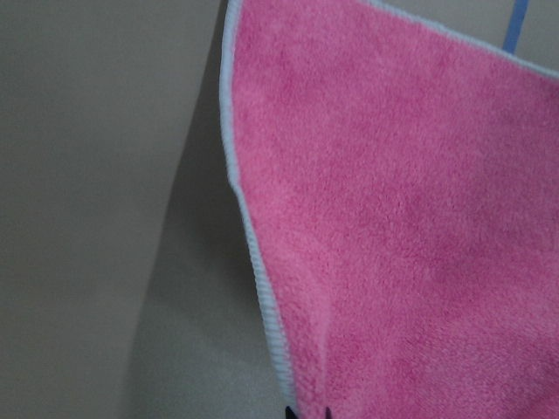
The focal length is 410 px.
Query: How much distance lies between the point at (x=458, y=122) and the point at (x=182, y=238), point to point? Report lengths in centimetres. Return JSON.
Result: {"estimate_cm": 18.2}
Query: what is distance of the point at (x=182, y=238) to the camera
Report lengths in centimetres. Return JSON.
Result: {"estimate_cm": 20.9}
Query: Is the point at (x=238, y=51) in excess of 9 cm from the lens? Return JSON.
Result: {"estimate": true}
